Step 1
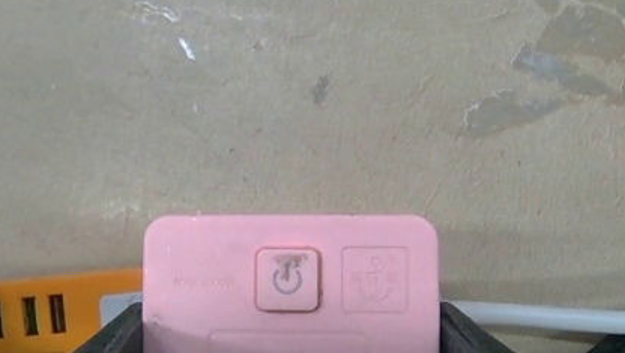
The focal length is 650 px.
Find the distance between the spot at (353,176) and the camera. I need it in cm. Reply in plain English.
I'd estimate 23.4 centimetres.
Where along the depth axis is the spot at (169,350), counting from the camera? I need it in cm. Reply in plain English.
12.4 centimetres or so.
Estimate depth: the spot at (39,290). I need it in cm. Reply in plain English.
The depth is 20.7 centimetres.
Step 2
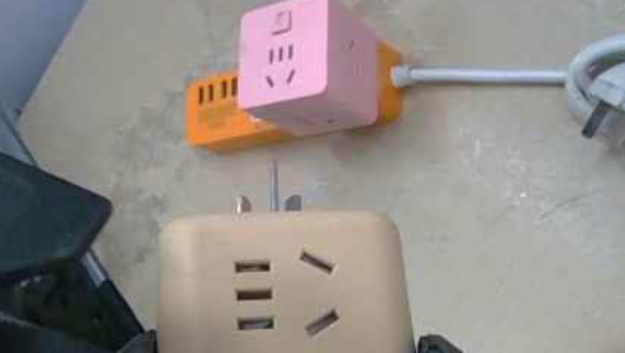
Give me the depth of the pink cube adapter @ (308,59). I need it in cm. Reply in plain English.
Somewhere near 35.0 centimetres.
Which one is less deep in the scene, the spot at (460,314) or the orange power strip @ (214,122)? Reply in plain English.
The spot at (460,314) is nearer the lens.
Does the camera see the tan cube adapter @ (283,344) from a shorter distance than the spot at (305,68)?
yes
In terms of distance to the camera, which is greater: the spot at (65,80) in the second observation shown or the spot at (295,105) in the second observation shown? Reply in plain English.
That would be the spot at (65,80) in the second observation shown.
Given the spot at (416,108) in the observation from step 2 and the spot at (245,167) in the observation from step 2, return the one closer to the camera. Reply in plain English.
It's the spot at (416,108) in the observation from step 2.
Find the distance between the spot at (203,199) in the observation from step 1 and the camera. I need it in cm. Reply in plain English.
That's 24.0 centimetres.
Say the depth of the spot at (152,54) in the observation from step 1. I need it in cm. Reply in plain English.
About 24.8 centimetres.
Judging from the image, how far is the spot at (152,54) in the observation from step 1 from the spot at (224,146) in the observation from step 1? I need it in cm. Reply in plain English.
I'd say 4.5 centimetres.
